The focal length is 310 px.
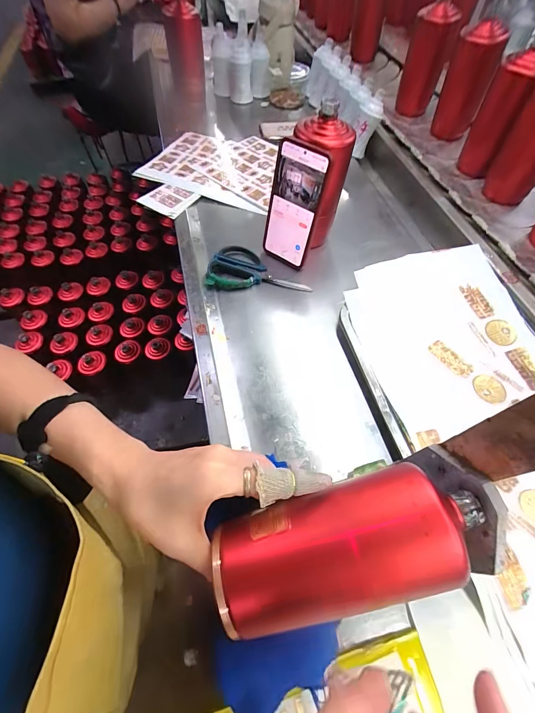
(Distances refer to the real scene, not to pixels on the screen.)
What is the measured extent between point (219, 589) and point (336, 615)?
0.272 feet

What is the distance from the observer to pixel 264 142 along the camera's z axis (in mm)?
737

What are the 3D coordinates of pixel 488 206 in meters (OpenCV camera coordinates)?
(0.420, -0.287, 0.596)

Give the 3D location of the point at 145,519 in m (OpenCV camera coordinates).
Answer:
(-0.087, 0.115, 0.222)

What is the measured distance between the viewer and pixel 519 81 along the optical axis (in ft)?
1.692

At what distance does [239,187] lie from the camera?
0.633 metres

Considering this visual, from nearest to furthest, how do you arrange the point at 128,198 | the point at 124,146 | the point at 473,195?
the point at 473,195 → the point at 128,198 → the point at 124,146

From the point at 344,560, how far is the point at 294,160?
46.2 centimetres

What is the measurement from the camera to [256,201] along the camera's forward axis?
615 mm

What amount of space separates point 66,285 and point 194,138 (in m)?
0.652

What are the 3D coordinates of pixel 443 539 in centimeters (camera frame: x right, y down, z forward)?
(12.0, 12.5, 21.4)

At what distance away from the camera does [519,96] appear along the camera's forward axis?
0.519 metres

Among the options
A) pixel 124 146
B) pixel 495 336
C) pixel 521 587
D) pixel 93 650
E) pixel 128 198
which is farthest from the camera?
pixel 124 146

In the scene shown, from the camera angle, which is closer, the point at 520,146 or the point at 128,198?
the point at 520,146

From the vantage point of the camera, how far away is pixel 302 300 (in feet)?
1.621

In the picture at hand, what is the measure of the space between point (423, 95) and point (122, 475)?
1.005 m

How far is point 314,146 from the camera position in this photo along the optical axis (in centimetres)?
41.1

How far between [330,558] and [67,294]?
1149 millimetres

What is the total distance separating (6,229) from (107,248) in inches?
17.39

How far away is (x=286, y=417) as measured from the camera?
1.269 feet

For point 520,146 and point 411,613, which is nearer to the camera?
point 411,613

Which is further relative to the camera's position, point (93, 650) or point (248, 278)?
point (248, 278)

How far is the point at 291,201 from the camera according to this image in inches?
18.06
